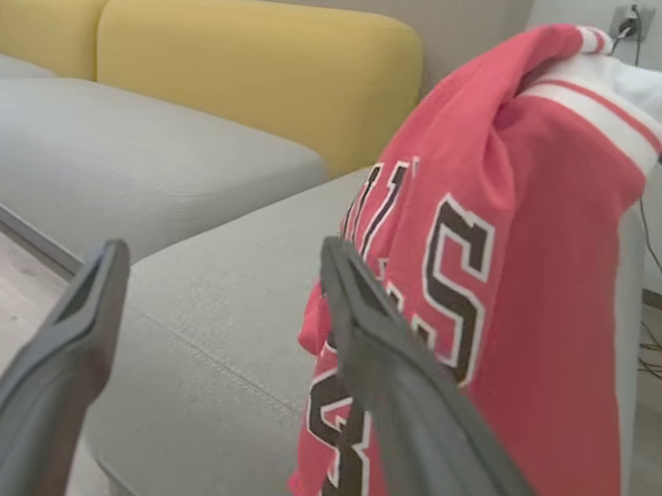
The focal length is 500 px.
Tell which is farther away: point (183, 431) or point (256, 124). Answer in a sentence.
Point (256, 124) is the farther one.
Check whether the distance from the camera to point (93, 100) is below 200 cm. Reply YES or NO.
YES.
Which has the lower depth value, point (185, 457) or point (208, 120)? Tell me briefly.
Looks like point (185, 457).
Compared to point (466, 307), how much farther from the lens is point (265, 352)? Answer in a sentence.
I'd say 34.8 cm.
